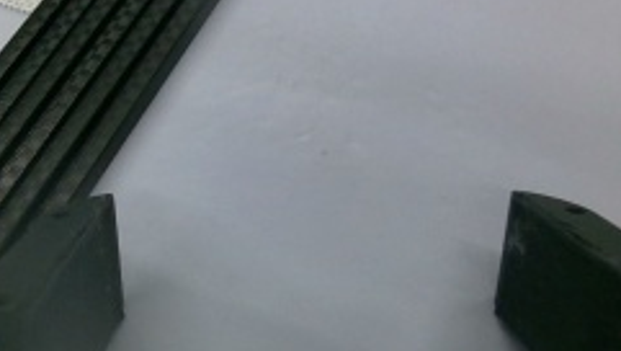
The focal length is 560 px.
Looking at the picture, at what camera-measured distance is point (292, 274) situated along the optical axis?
10.7 centimetres

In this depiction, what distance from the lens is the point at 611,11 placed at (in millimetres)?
148

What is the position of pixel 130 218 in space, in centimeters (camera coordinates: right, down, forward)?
(-3.7, 0.9, 11.1)

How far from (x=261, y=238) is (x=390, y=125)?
3.9 centimetres

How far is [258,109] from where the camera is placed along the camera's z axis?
126 millimetres

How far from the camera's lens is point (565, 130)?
12.9 centimetres

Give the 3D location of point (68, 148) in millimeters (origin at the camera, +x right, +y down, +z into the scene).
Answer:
(-50, -6, 113)

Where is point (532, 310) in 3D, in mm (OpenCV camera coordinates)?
(32, 20, 85)

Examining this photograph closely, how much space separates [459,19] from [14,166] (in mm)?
110

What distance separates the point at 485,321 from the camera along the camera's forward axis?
4.15 inches

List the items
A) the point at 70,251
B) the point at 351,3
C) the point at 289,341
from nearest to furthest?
the point at 70,251
the point at 289,341
the point at 351,3

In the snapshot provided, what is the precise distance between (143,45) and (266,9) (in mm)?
33

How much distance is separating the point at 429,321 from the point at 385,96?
2.04 inches

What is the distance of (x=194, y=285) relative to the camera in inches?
4.12

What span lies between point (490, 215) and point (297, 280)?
0.04m

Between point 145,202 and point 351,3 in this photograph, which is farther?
point 351,3

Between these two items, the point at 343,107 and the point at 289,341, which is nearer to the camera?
the point at 289,341

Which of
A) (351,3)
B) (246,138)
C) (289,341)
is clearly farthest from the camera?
(351,3)

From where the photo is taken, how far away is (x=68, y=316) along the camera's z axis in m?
0.07

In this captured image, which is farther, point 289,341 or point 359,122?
point 359,122

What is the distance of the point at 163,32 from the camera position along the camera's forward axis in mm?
130

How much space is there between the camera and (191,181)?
11.6cm

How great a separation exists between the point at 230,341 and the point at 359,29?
0.08 m
